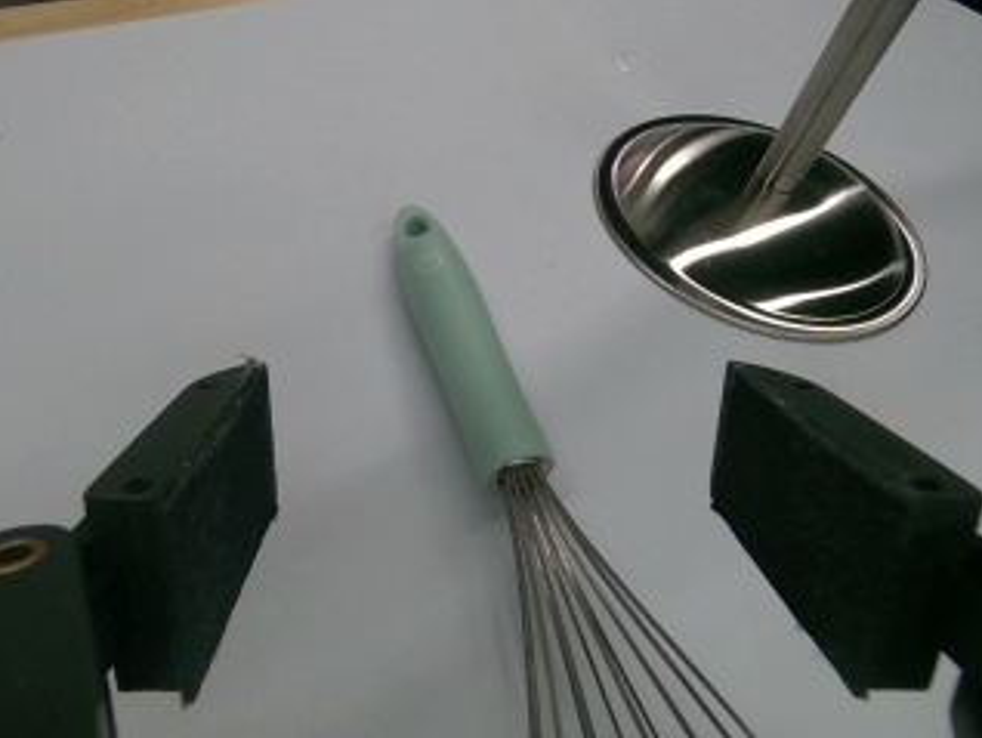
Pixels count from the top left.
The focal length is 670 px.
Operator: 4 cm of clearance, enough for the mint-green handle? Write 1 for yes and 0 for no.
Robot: 1
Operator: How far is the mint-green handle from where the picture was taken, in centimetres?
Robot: 18.5 cm
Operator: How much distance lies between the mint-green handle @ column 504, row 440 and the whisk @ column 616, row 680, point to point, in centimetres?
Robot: 6.9 cm
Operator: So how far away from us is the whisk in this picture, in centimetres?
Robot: 17.4 cm
